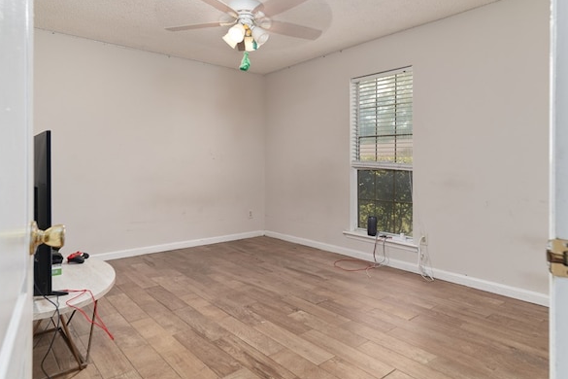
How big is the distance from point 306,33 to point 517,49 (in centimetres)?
180

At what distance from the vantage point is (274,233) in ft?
18.1

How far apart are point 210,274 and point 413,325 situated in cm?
205

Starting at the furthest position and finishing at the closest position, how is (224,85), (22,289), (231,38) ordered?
(224,85) > (231,38) > (22,289)

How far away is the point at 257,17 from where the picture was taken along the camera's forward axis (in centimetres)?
274

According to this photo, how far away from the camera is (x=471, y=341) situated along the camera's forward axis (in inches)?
90.0

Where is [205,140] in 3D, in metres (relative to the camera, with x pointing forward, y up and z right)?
(5.00, 0.70, -1.13)

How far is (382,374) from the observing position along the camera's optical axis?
1919 millimetres

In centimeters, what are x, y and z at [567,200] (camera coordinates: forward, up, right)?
(58, -2, 47)

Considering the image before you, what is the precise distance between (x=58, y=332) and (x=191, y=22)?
2934 mm

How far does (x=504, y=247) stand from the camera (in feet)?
10.3

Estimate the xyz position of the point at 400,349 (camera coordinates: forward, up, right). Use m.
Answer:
(2.18, -0.99, 0.72)

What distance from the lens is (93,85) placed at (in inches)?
160

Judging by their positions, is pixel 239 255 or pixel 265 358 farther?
pixel 239 255

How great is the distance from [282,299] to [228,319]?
545 millimetres

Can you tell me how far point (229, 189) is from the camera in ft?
17.4

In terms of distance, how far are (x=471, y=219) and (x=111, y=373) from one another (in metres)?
3.16

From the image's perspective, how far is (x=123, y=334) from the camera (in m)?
2.35

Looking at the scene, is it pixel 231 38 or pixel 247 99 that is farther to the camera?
pixel 247 99

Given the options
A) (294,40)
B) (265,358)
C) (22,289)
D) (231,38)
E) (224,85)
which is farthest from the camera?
(224,85)

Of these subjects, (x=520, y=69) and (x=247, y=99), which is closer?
(x=520, y=69)

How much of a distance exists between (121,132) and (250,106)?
198cm

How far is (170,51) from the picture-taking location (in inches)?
175
